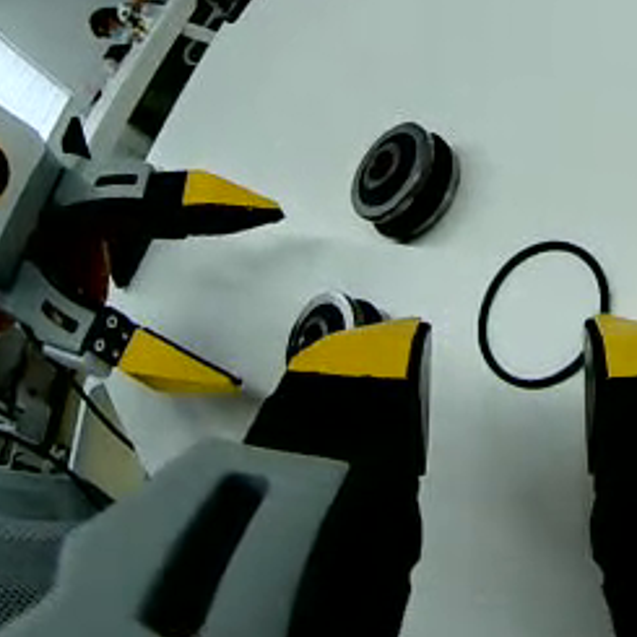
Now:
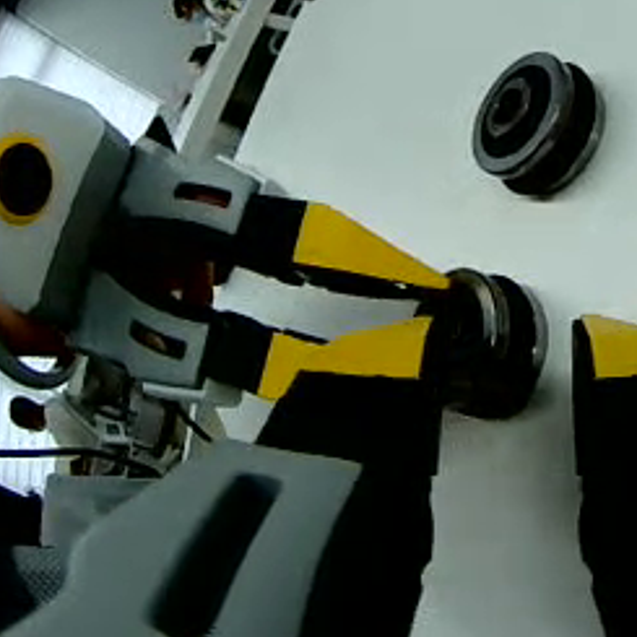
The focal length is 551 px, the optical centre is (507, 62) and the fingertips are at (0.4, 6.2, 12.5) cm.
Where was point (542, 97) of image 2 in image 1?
[408, 161]
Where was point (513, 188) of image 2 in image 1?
[381, 231]
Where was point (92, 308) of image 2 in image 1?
[20, 282]
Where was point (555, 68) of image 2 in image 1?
[421, 138]
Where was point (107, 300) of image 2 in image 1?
[31, 280]
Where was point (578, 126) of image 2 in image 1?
[434, 188]
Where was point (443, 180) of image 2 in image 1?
[326, 217]
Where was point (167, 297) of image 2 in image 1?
[73, 290]
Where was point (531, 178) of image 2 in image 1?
[394, 225]
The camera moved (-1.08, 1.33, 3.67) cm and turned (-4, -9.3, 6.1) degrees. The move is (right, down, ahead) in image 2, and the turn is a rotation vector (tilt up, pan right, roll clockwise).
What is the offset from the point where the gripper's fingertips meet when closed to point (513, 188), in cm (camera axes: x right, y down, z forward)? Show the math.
Match in image 1: (381, 231)
Lens distortion: too large to triangulate
Estimated depth: about 16.6 cm
Right of the camera = (x - centre x) * depth / focal length = (513 - 507) * 16.6 / 551 = 0.2 cm
Down from the camera = (y - centre y) * depth / focal length = (188 - 62) * 16.6 / 551 = 3.8 cm
Offset = (right, down, depth) - fingertips = (0.2, 3.8, 16.6) - (0.4, 6.2, 12.5) = (-0.2, -2.4, 4.1) cm
Would closing now pinch that exact spot? no
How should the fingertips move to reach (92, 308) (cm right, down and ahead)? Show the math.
Match in image 1: (20, 282)
Lens distortion: too large to triangulate
Estimated depth: about 13.1 cm
Right of the camera: about -13.8 cm
Down from the camera: about 8.2 cm
Offset = (right, down, depth) - fingertips = (-13.8, 8.2, 13.1) - (0.4, 6.2, 12.5) = (-14.2, 2.0, 0.6) cm
Would closing now pinch that exact spot? no
